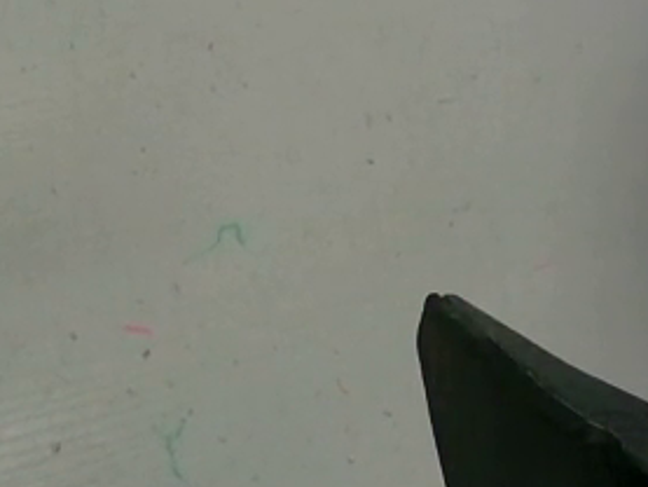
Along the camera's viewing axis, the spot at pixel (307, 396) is 41.7 cm out.
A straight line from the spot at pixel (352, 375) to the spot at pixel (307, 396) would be 2.9 cm long.
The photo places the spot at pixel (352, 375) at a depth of 43.7 cm.
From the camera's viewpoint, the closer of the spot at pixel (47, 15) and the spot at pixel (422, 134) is the spot at pixel (47, 15).
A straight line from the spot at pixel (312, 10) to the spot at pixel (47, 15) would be 14.3 cm long.
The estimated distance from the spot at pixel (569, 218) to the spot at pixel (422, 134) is 13.9 cm.
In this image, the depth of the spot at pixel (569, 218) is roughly 57.6 cm.
